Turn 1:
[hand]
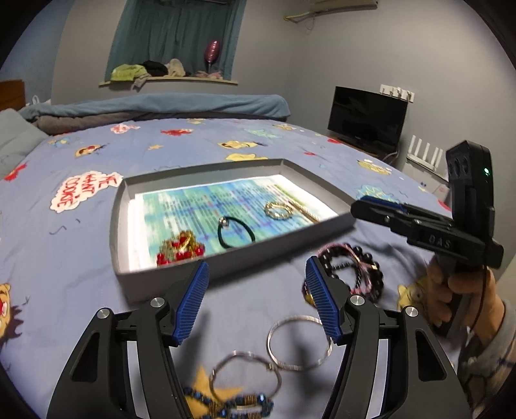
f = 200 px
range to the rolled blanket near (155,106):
869 millimeters
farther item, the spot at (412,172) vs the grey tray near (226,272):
The spot at (412,172)
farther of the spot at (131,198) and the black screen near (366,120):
The black screen near (366,120)
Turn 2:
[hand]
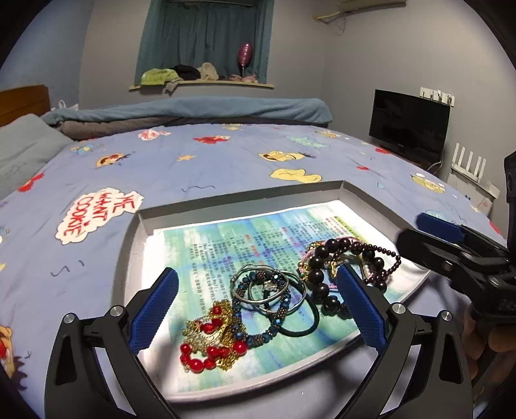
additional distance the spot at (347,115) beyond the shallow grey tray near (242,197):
1591 millimeters
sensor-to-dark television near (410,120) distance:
1021 millimeters
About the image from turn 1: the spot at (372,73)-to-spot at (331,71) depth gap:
366 millimeters
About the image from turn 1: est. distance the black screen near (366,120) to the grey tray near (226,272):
1635 millimeters
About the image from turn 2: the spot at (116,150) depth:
508 millimeters
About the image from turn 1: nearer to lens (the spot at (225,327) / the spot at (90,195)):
The spot at (225,327)
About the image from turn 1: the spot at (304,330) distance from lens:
131 millimeters
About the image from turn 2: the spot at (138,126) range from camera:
802 millimeters
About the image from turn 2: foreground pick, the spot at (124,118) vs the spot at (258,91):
The spot at (124,118)
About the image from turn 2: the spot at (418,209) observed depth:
291 millimeters
